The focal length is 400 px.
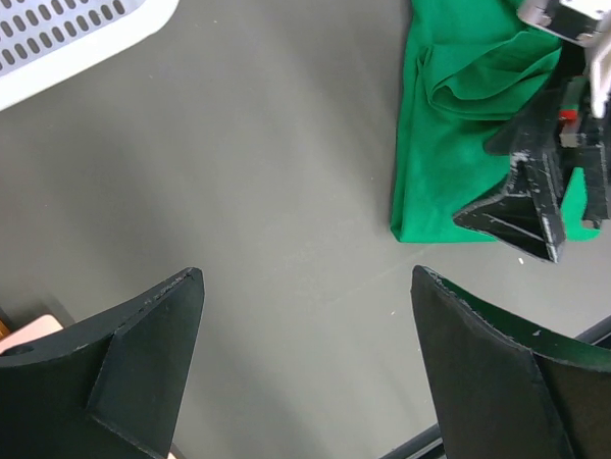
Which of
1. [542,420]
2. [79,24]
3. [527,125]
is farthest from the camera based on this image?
[79,24]

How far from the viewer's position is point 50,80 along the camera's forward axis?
201mm

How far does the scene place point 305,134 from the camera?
0.336 meters

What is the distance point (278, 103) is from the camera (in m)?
0.327

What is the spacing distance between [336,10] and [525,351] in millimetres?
317

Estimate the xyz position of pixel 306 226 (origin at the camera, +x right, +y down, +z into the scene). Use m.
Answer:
(0.001, -0.002, 0.354)

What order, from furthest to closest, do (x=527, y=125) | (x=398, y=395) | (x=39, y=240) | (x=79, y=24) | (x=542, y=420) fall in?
(x=398, y=395)
(x=39, y=240)
(x=79, y=24)
(x=527, y=125)
(x=542, y=420)

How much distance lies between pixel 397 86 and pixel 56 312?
34.7cm

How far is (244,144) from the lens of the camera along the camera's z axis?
0.329 m

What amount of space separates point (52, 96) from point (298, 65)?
191 millimetres

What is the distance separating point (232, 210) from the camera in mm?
339

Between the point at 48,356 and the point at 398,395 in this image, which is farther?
the point at 398,395

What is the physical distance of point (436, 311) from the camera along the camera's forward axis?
0.120m

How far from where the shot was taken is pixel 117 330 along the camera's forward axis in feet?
0.285

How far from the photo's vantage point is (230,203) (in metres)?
0.338

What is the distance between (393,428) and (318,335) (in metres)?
0.141

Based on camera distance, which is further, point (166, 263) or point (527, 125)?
point (166, 263)

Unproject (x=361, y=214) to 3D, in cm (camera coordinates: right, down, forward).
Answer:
(5.1, -1.3, 36.0)

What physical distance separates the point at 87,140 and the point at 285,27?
18.0cm

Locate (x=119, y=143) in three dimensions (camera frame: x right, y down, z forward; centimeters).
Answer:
(-14.7, -6.8, 31.2)

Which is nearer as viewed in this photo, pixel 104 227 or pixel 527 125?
pixel 527 125

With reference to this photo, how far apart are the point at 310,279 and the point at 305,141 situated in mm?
124

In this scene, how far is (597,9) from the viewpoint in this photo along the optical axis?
173 mm
